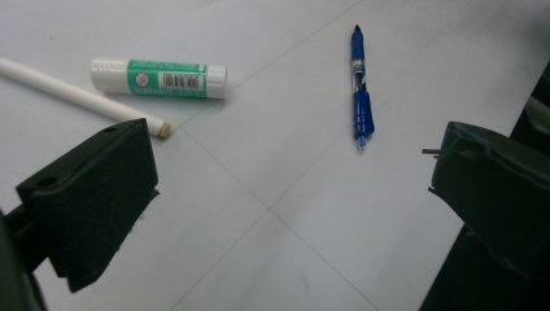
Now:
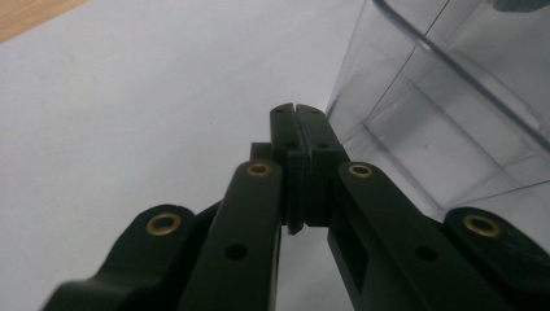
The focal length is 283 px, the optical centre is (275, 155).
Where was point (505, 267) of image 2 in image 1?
on the gripper
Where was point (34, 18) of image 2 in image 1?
out of view
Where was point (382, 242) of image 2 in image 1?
on the gripper
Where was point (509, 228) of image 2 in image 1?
on the gripper
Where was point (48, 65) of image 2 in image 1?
out of view
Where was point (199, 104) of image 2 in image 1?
out of view
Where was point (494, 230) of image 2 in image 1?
on the gripper
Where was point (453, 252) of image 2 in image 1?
on the gripper
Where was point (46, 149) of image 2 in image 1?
out of view
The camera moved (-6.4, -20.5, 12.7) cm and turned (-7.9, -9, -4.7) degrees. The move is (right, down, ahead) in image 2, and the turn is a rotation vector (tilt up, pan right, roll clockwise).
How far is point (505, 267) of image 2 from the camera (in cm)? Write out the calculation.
In image 1: it moves with the camera, so can't triangulate
Depth ≈ 5.3 cm
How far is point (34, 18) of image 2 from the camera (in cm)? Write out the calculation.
In image 1: out of view, so can't triangulate
Depth ≈ 20.0 cm
